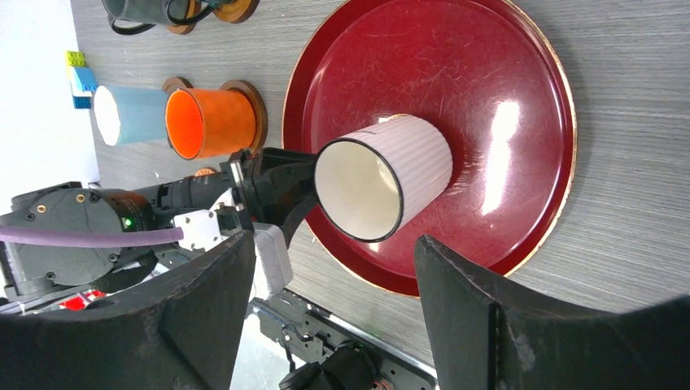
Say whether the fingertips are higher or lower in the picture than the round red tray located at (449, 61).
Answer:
lower
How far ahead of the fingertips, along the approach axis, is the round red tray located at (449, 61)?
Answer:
211 millimeters
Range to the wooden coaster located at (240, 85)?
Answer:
477 millimeters
